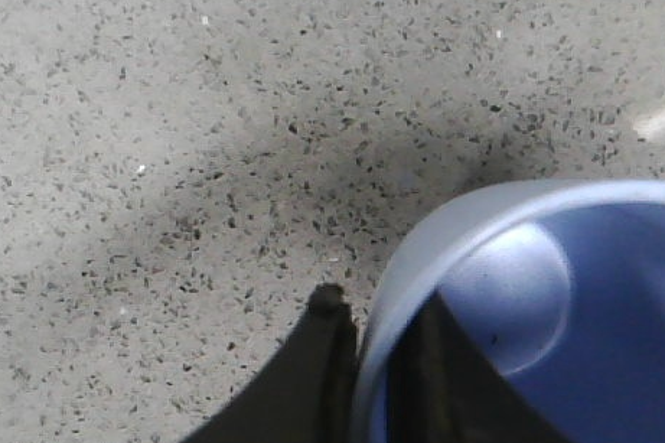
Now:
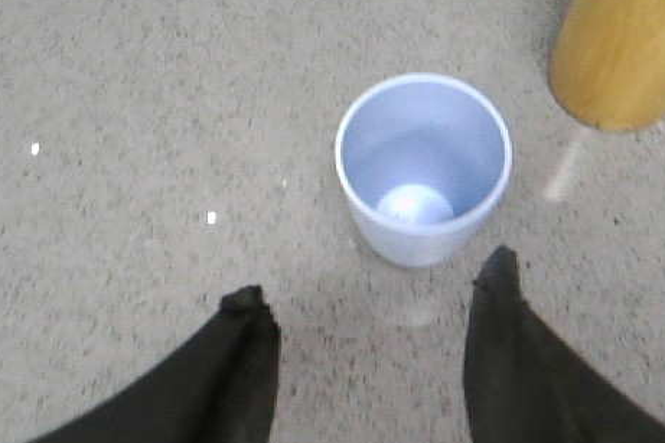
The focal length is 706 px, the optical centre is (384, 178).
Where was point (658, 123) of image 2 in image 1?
out of view
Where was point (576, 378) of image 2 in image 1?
on the gripper
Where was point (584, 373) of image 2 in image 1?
on the gripper
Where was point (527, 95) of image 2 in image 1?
out of view
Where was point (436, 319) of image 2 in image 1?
out of view
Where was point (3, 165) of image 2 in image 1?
out of view
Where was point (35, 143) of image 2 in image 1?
out of view
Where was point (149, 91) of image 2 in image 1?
out of view
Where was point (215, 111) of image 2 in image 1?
[49, 49]
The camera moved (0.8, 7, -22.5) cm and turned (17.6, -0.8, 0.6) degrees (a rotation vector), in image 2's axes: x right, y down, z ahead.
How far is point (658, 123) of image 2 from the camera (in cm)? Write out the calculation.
In image 1: out of view, so can't triangulate
Estimated depth ~ 43.6 cm
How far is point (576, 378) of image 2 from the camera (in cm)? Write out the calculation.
In image 1: it moves with the camera, so can't triangulate
Estimated depth ~ 9.0 cm
